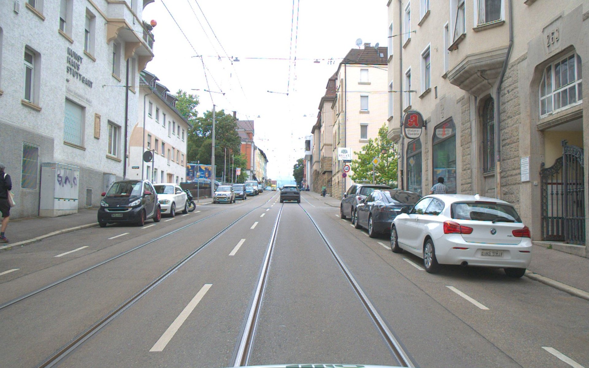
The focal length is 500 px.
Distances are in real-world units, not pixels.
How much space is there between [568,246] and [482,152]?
5672 millimetres

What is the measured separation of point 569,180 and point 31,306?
1206 cm

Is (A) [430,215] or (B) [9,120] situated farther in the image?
(B) [9,120]

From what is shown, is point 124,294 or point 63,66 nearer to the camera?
point 124,294

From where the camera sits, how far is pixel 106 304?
20.3ft

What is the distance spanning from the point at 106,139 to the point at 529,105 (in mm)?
18960

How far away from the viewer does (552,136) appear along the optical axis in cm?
1271

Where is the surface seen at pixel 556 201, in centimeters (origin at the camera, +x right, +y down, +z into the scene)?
(654, 51, 1257)

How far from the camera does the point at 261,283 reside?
24.8ft

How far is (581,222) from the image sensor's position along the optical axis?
10870 millimetres

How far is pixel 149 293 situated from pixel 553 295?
596 cm

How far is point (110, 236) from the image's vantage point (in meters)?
13.6

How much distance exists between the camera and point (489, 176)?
15928 mm

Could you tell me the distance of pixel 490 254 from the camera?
8.40 m

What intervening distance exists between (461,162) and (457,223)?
9.53m

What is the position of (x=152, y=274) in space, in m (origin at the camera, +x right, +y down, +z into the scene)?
(-2.44, 1.47, 8.23)

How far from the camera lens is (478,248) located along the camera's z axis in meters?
8.41

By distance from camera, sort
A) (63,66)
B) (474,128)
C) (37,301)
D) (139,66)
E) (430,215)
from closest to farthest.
1. (37,301)
2. (430,215)
3. (474,128)
4. (63,66)
5. (139,66)

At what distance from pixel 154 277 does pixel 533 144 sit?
32.1ft

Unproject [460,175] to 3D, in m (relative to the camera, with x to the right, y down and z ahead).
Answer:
(5.79, -0.19, 17.73)

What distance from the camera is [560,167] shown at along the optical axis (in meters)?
12.6

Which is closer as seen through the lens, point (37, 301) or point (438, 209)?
point (37, 301)

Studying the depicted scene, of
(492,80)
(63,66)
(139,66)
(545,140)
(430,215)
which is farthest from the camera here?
(139,66)
